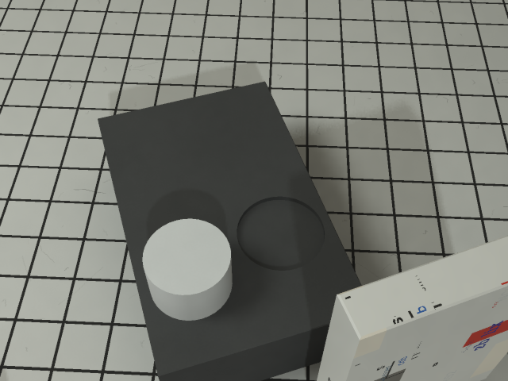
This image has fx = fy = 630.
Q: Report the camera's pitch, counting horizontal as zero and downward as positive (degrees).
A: 53°
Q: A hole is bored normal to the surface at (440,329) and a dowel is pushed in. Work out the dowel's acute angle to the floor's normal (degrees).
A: 90°
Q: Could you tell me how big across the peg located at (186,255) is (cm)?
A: 4.2 centimetres
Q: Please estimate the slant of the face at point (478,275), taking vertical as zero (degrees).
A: 90°
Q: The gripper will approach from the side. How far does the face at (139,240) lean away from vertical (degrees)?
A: 90°
